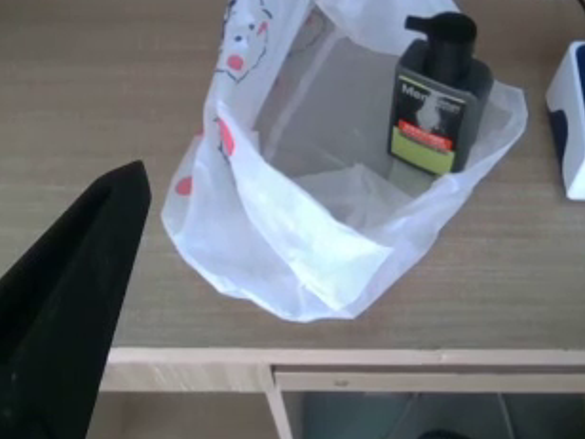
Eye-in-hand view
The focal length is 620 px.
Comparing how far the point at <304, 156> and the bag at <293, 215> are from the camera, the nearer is the bag at <293, 215>.
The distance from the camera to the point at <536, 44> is 572 mm.
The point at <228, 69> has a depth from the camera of 394 mm.
